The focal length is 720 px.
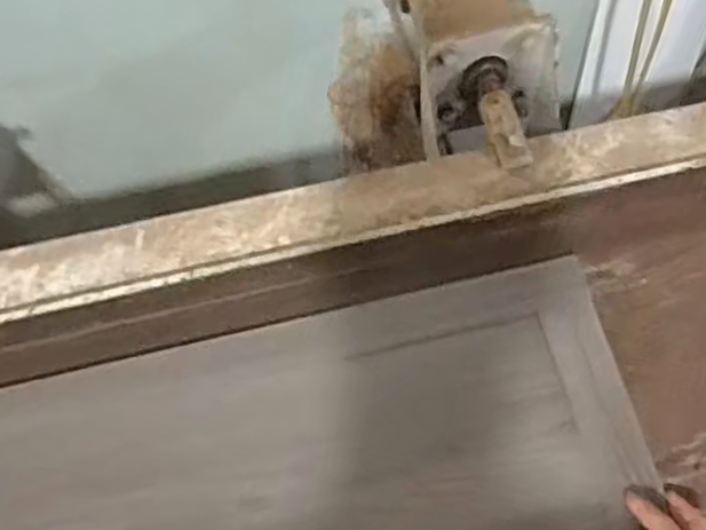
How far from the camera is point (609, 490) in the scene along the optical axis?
589 millimetres

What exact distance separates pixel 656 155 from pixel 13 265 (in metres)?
0.64

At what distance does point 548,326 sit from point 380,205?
0.675 feet

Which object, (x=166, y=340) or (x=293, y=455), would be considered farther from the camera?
(x=166, y=340)

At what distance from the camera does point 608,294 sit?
2.318ft

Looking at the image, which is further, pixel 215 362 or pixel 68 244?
pixel 68 244

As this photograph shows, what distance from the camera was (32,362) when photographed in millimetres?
716

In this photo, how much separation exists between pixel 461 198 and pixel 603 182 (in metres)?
0.14

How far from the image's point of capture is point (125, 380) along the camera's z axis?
2.259ft

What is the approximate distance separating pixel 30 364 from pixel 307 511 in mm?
302

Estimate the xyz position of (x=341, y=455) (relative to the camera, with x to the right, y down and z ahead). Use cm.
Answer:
(-0.9, 17.4, 64.4)

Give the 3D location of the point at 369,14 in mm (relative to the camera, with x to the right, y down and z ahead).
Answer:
(29, -328, 1043)

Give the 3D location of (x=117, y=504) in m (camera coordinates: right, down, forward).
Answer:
(-0.204, 0.211, 0.633)

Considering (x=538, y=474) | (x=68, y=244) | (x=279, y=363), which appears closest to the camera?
(x=538, y=474)

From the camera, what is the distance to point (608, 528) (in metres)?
0.58

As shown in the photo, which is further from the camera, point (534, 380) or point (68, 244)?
point (68, 244)

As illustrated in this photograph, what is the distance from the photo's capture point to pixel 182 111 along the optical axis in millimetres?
1178

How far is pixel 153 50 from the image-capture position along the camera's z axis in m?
1.10

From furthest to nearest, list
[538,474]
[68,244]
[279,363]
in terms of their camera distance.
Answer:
[68,244], [279,363], [538,474]

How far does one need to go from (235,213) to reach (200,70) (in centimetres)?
45.8

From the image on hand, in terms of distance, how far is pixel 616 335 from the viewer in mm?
693

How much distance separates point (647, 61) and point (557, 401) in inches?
29.53

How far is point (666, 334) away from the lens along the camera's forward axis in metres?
0.69
